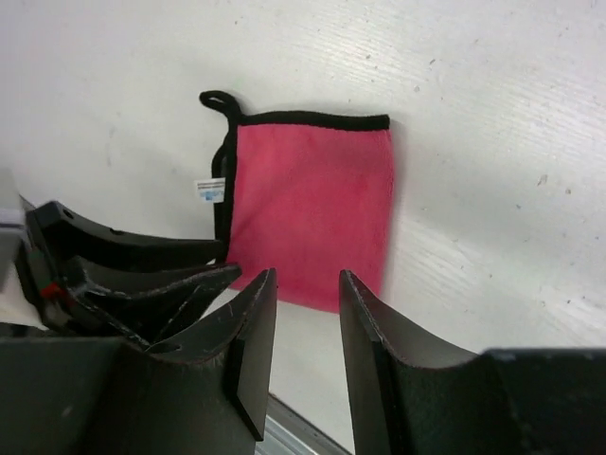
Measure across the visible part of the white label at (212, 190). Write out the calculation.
Actual size: about 2.4 cm
Edge pixels: (195, 190), (223, 190)
Size in the image = 223 - 195 = 28 px
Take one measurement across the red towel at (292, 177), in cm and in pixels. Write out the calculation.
Actual size: about 14.2 cm
Edge pixels: (280, 298), (300, 112)
Size in the image = sqrt((300 - 280)^2 + (298 - 112)^2) = 187 px
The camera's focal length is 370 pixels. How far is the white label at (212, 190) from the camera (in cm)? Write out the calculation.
Distance = focal length * actual size / size in the image = 370 * 2.4 / 28 = 31.7 cm
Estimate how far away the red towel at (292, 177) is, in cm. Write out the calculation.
Distance = focal length * actual size / size in the image = 370 * 14.2 / 187 = 28.1 cm
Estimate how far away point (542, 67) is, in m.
0.21
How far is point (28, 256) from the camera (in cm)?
18.8
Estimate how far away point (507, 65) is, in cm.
22.0
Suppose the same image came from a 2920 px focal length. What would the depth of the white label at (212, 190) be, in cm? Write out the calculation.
Distance = focal length * actual size / size in the image = 2920 * 2.4 / 28 = 250.3 cm
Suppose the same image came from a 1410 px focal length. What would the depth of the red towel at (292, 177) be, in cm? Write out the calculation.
Distance = focal length * actual size / size in the image = 1410 * 14.2 / 187 = 107.1 cm
